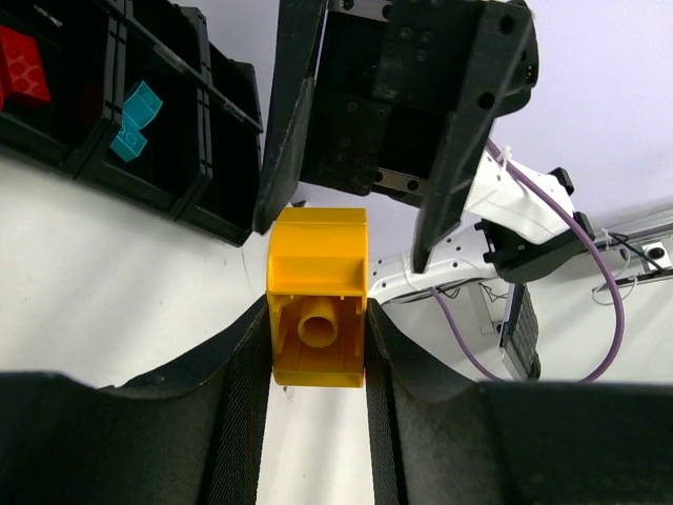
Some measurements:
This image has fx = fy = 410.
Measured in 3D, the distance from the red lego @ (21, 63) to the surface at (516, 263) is 55.4 cm.
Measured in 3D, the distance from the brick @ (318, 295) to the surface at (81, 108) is 40.0 cm.
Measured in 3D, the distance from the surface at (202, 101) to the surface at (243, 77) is 17.4 cm.
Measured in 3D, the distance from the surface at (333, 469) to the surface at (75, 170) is 59.2 cm.
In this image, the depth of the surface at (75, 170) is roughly 37.6 cm.
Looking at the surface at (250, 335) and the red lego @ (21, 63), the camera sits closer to the surface at (250, 335).
